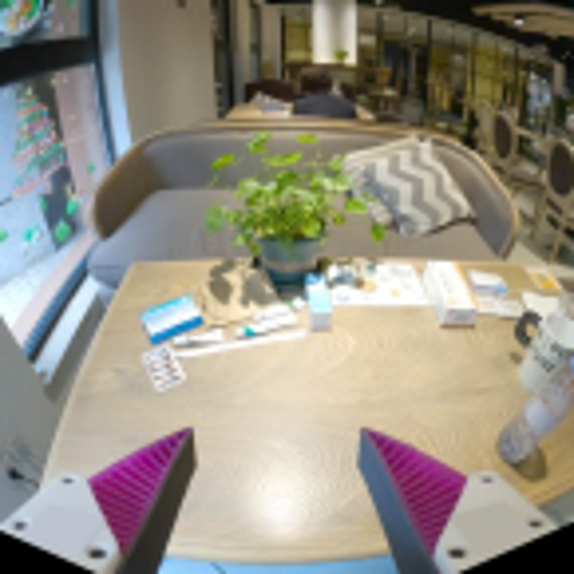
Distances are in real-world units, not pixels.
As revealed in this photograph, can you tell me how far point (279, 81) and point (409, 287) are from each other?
3.659 m

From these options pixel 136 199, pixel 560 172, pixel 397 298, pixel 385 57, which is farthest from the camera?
pixel 385 57

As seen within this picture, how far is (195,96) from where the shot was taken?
260.9 cm

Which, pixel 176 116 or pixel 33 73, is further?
pixel 176 116

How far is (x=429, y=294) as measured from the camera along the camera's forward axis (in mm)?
697

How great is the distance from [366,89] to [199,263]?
16.154 ft

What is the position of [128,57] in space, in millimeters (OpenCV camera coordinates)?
(-844, -1262, 1410)

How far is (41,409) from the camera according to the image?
82.5 cm

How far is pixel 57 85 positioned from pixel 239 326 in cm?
138.3

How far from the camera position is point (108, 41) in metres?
1.246

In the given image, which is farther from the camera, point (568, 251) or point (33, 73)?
point (568, 251)

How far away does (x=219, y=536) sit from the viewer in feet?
1.106

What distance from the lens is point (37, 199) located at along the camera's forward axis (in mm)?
1072

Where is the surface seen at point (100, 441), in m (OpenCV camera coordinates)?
(-0.281, 0.231, 0.430)

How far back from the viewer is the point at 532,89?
4648 mm

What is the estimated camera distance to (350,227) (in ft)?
4.534

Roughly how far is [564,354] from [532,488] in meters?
0.221

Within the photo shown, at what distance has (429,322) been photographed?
64.0 centimetres

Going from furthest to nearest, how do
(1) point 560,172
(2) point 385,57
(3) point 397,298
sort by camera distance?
1. (2) point 385,57
2. (1) point 560,172
3. (3) point 397,298

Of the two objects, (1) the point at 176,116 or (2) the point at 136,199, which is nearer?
(2) the point at 136,199

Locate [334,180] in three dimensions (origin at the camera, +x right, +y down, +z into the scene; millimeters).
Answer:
(91, -204, 634)

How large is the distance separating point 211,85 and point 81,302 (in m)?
2.774

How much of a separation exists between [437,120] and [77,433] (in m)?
6.637
